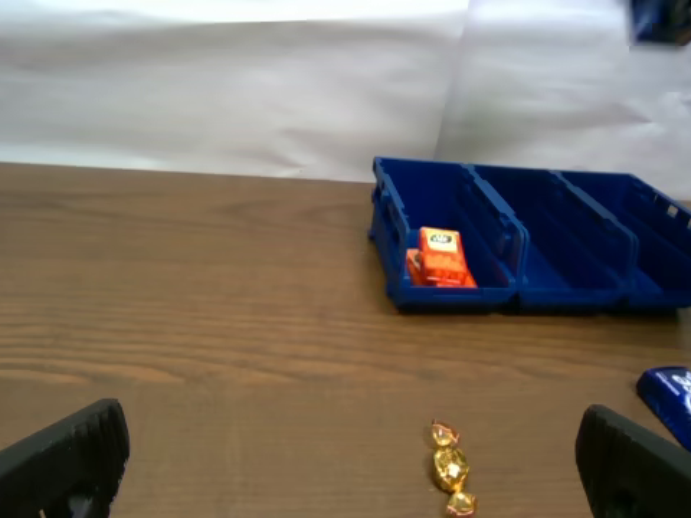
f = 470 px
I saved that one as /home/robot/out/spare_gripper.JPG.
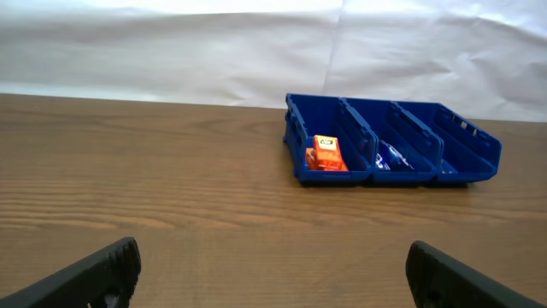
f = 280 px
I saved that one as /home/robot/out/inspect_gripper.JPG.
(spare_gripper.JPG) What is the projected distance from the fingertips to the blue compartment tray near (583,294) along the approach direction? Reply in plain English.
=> Approx. 28.0 cm.
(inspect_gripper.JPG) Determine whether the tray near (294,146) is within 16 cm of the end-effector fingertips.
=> no
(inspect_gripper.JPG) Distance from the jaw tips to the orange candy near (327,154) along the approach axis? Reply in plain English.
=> Approx. 28.7 cm.
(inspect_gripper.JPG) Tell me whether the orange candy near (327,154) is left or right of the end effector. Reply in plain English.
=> From what I can see, right.
